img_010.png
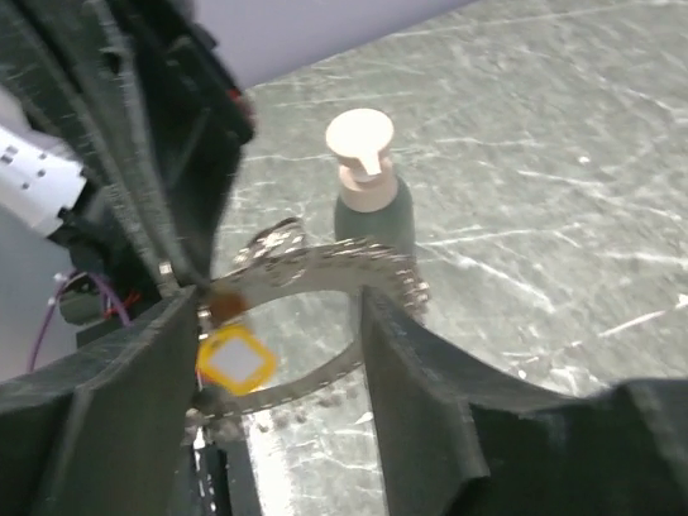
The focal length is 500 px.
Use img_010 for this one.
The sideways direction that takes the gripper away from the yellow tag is right.
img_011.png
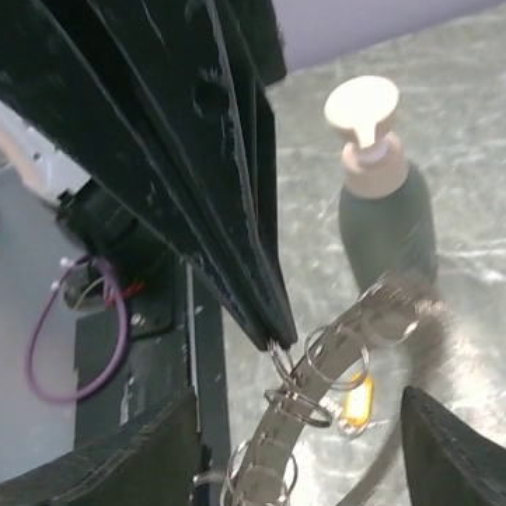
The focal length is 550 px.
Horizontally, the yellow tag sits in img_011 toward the right.
